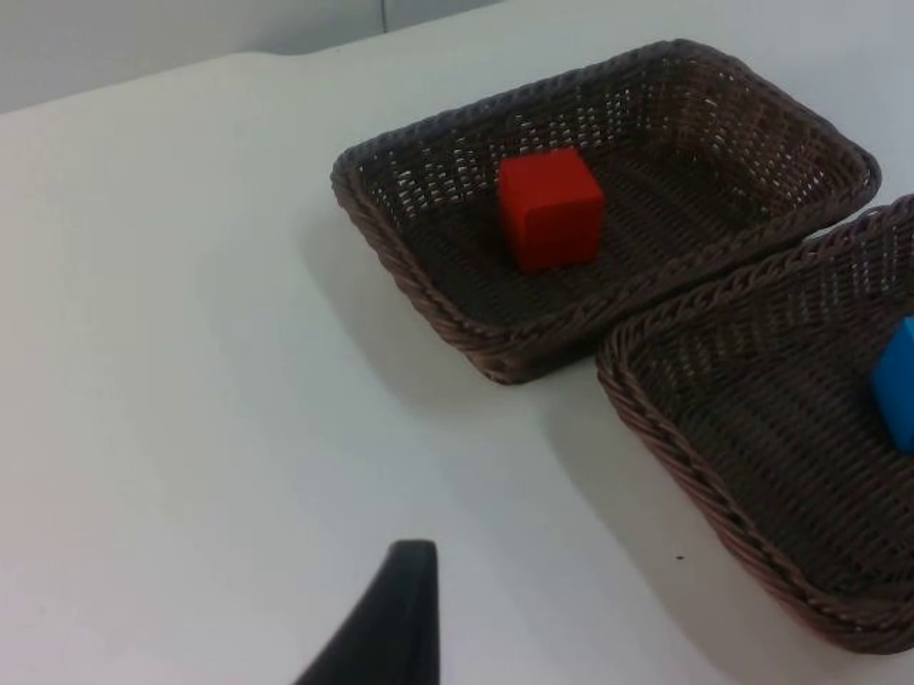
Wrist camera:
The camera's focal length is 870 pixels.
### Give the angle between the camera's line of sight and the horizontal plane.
approximately 48°

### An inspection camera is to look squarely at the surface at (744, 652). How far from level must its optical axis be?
approximately 90°

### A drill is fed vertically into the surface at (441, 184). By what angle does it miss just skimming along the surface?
approximately 17°

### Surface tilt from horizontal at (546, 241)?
approximately 89°

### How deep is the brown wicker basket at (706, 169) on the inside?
approximately 5.6 cm

